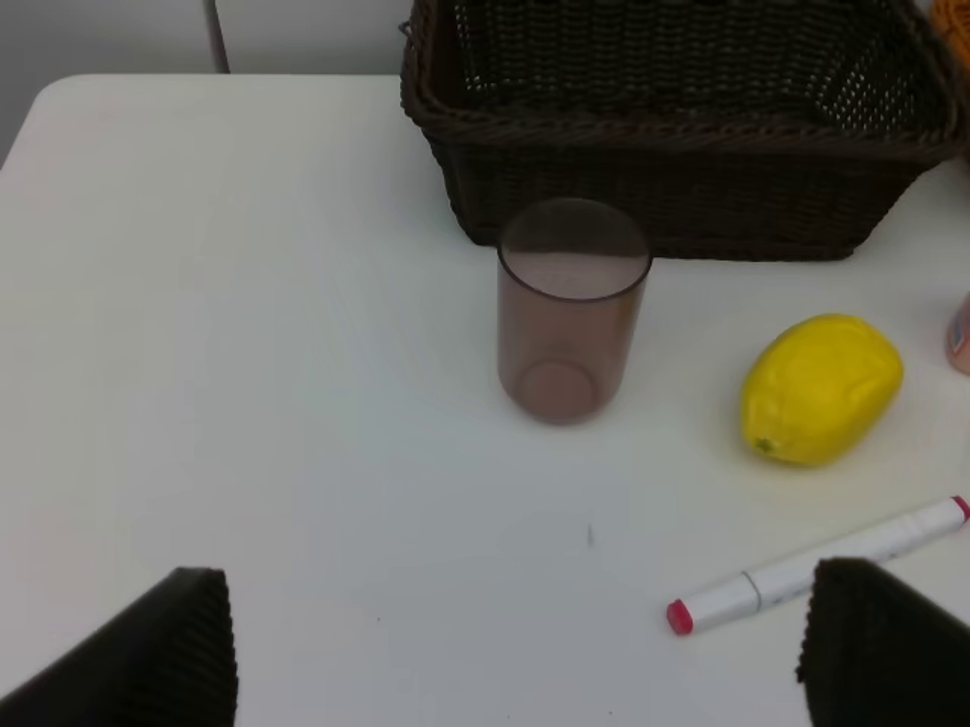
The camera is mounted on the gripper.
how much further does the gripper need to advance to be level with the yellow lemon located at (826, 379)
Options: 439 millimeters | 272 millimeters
272 millimeters
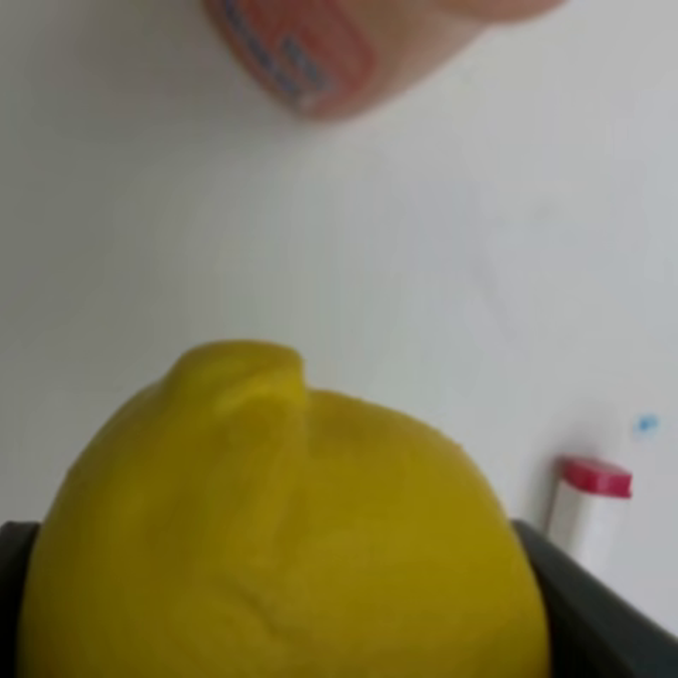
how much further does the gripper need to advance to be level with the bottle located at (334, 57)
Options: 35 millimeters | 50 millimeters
35 millimeters
